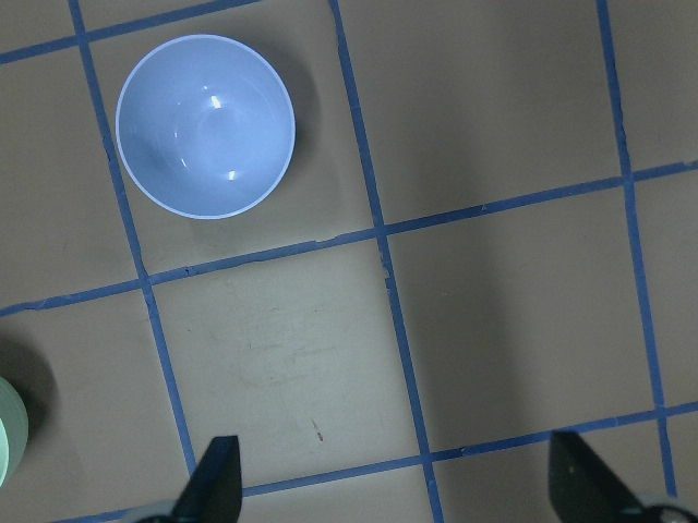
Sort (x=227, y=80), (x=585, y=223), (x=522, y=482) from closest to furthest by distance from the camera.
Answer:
(x=227, y=80), (x=585, y=223), (x=522, y=482)

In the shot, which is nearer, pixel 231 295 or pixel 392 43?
pixel 392 43

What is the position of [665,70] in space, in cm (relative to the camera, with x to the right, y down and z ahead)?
(29.5, -18.2, 47.3)

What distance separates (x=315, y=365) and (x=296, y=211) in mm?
157

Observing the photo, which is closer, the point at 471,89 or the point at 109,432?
the point at 471,89

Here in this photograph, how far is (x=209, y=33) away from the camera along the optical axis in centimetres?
48.0

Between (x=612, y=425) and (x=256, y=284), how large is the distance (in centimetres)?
38.8

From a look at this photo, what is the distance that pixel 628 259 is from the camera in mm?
494

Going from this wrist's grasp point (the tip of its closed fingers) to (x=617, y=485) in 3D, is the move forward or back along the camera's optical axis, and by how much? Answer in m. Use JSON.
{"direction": "back", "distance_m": 0.047}

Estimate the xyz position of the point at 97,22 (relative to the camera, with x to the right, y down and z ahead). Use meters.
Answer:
(-0.243, -0.231, 0.483)

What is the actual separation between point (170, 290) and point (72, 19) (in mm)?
277

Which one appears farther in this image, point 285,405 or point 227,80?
point 285,405

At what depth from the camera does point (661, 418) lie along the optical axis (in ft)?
1.681

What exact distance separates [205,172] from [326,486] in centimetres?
34.4

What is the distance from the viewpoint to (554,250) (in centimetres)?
49.5

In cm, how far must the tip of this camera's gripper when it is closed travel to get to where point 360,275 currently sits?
34.7

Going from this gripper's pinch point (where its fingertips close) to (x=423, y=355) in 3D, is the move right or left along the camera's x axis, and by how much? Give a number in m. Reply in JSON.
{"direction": "right", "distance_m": 0.060}

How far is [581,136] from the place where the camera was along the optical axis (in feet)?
1.582

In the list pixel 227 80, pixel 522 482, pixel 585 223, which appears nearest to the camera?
pixel 227 80

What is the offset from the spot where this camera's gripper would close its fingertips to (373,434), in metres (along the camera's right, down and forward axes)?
(0.010, 0.119, 0.363)

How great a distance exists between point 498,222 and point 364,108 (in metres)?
0.171

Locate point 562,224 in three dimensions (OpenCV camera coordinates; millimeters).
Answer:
(205, -38, 492)

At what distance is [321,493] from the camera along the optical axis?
532 mm

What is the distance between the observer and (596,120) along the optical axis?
1.575ft

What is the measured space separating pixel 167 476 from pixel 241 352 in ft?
0.523

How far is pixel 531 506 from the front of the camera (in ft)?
1.728

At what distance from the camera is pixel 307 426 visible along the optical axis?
1.720 ft
